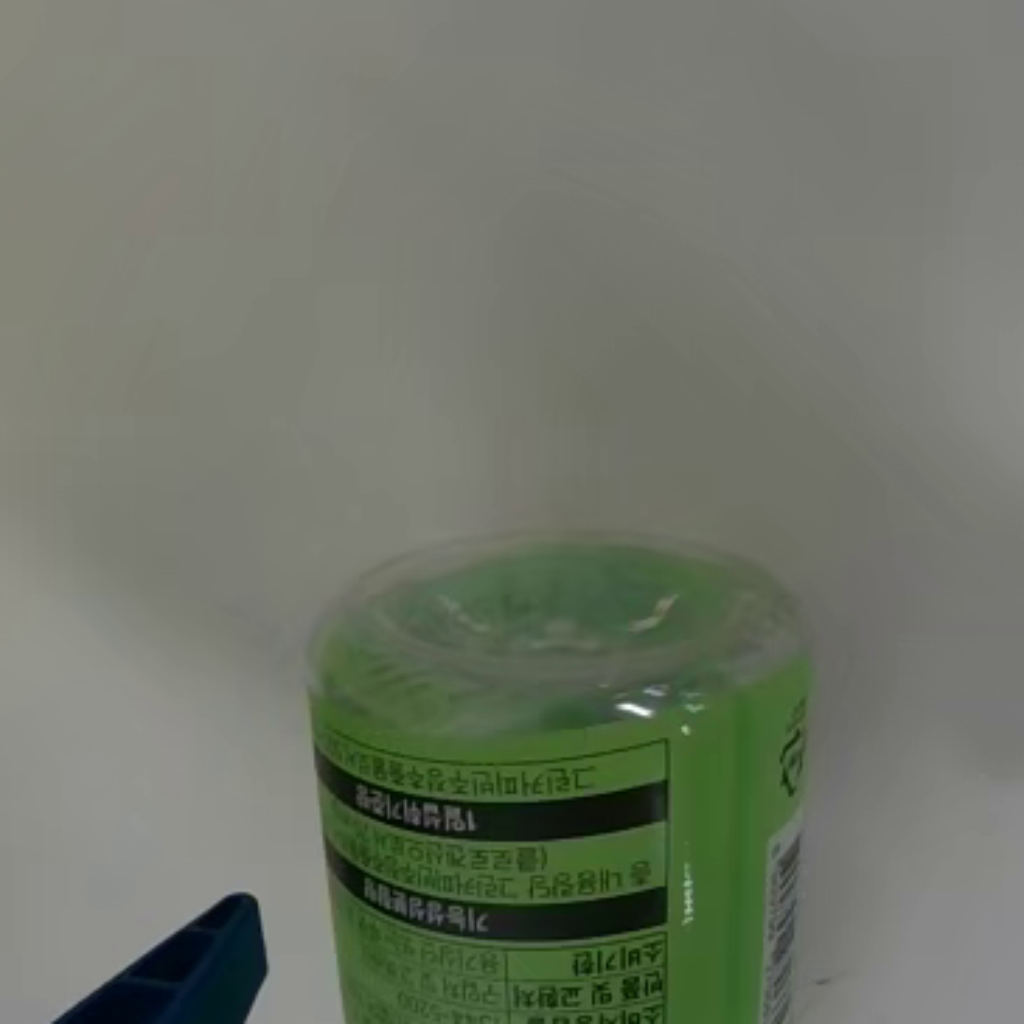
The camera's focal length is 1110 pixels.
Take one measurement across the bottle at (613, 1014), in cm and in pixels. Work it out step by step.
Physical span ≈ 5.7 cm
Edges: (343, 1014), (792, 1014)
Span in the image = 792 - 343 = 449 px
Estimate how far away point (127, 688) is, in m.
0.201
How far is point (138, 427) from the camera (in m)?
0.183
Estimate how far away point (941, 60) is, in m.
0.139
